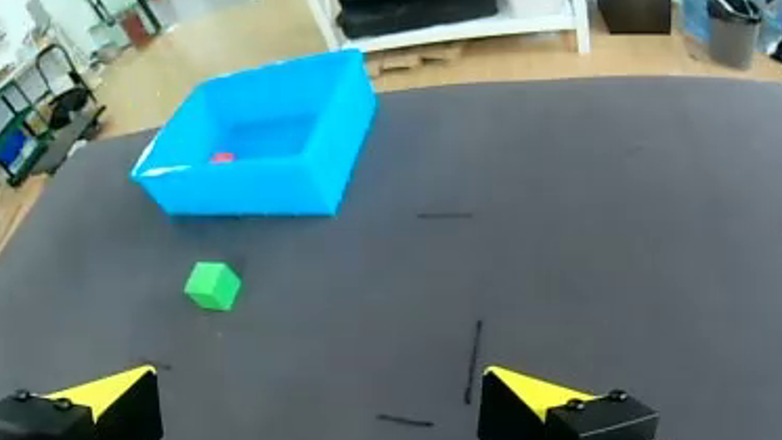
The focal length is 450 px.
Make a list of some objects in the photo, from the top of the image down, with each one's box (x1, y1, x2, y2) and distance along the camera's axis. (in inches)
- white metal shelf: [342, 8, 579, 52], 62.3 in
- blue plastic bin: [130, 50, 375, 216], 19.7 in
- green cube: [184, 262, 241, 310], 13.9 in

